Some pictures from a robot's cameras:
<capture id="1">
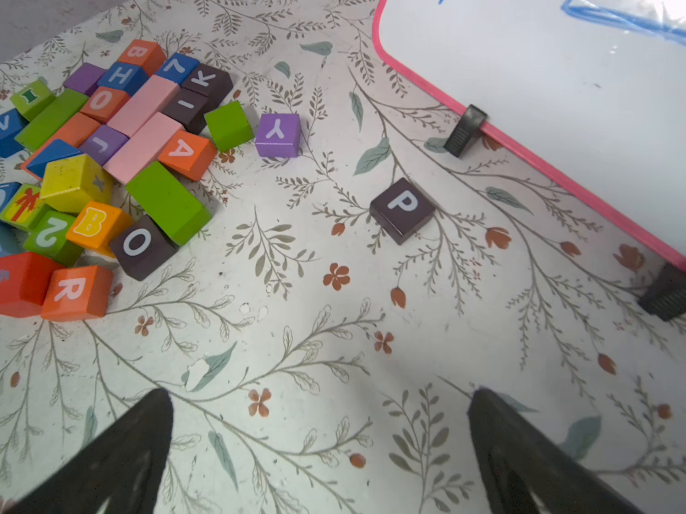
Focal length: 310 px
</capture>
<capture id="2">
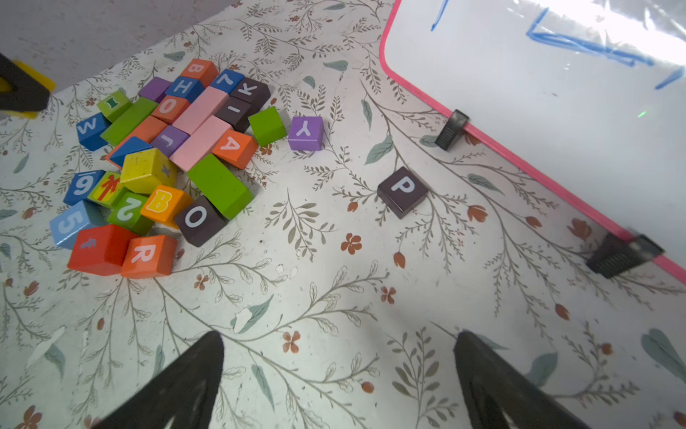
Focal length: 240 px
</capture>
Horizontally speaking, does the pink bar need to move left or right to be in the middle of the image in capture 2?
right
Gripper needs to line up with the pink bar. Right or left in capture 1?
left
